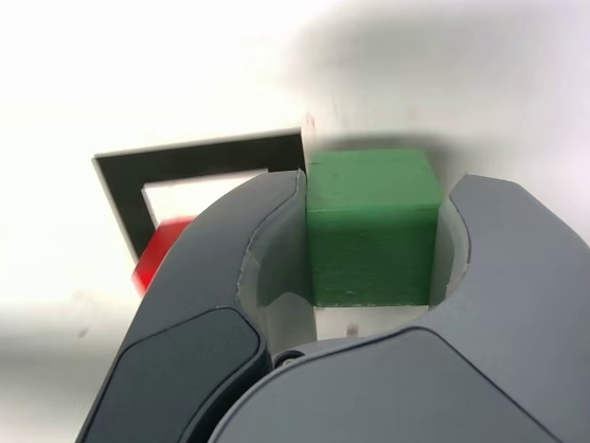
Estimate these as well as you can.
Looking at the spot at (105, 280) and the spot at (433, 21), what sits nearer the lens is the spot at (433, 21).
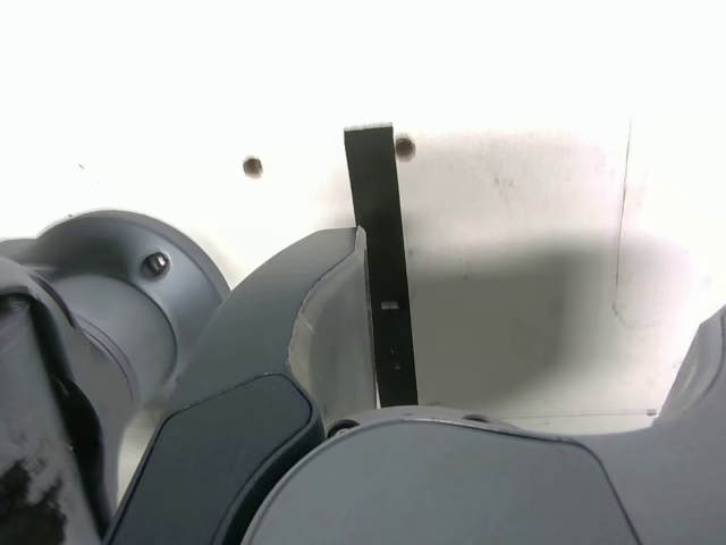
Looking at the spot at (222, 218) and the spot at (513, 422), what sits nearer the lens is the spot at (222, 218).
